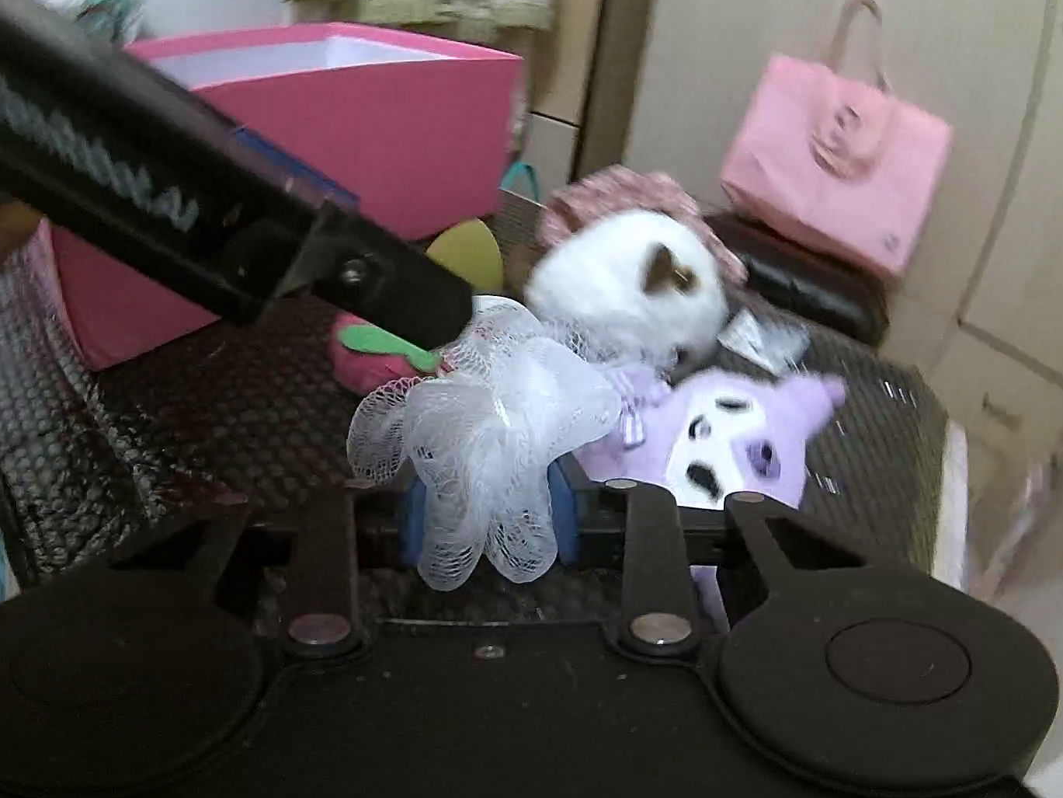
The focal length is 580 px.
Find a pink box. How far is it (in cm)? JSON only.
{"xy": [404, 116], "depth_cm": 29.0}
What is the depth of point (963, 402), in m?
0.77
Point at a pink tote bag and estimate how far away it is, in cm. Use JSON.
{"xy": [835, 162], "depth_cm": 70.9}
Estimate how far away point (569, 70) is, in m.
1.18
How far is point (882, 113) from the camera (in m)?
0.66
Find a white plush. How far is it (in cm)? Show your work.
Position in the image: (589, 281)
Edges: (552, 250), (727, 309)
Size in pixels = sqrt((727 - 552)^2 + (309 - 250)^2) = 185 px
Actual size ≈ 7.7 cm
Distance = focal length * actual size / size in pixels = 580 * 7.7 / 185 = 24.1 cm
